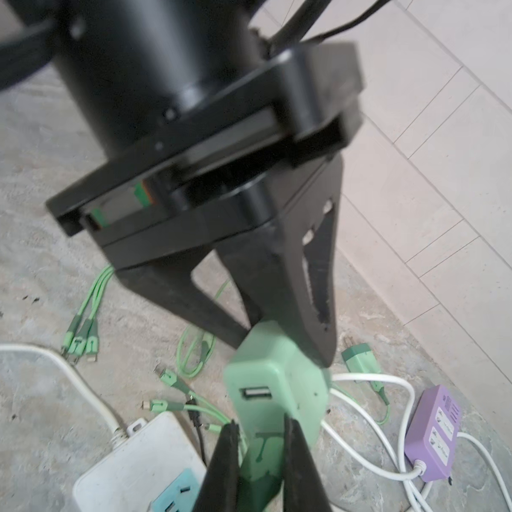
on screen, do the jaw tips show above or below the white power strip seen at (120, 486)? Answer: above
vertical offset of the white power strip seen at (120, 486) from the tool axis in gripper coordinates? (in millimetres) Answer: down by 124 millimetres
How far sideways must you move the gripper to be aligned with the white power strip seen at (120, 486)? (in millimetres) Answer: left by 97 millimetres
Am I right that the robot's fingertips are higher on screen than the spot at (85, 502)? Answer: yep
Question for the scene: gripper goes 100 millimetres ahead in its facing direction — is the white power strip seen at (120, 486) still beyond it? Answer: nope
